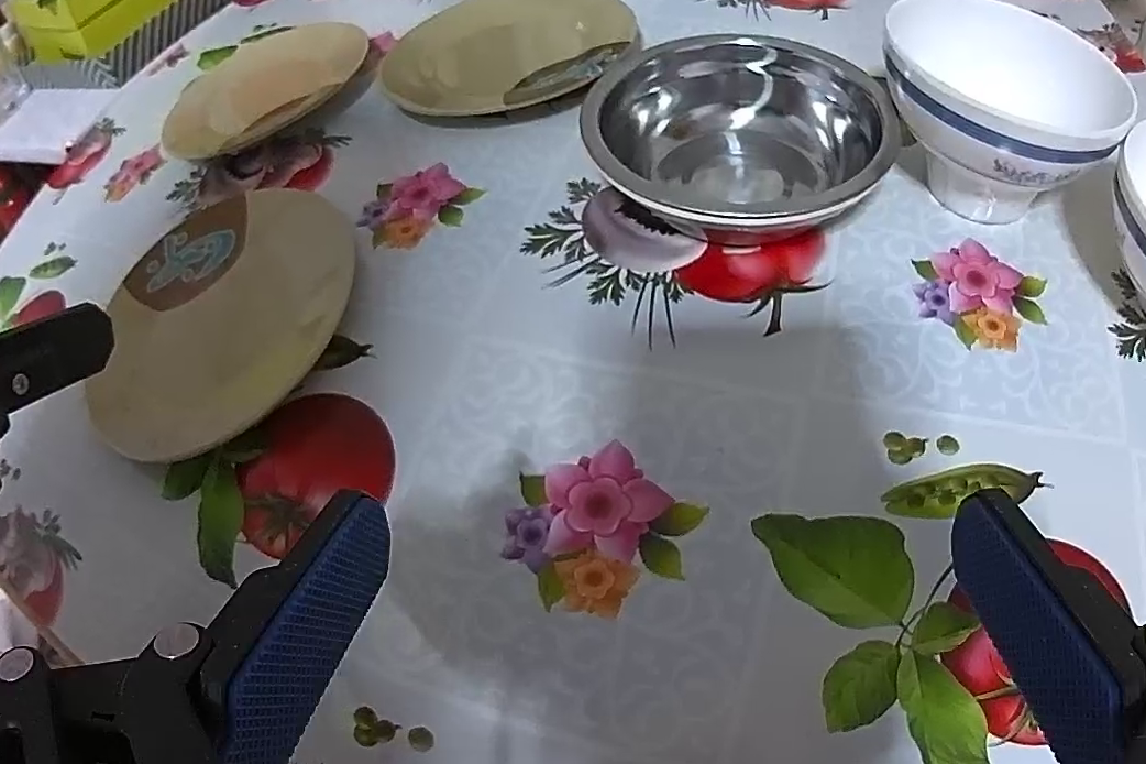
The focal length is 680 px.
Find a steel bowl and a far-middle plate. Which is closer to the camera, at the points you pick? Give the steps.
Steel bowl: at (736, 139), depth: about 30.5 cm
Far-middle plate: at (504, 50), depth: about 37.3 cm
Depths: 30.5 < 37.3
Closer to the camera: steel bowl
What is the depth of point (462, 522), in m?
0.20
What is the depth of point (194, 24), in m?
0.50
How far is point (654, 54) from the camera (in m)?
0.29
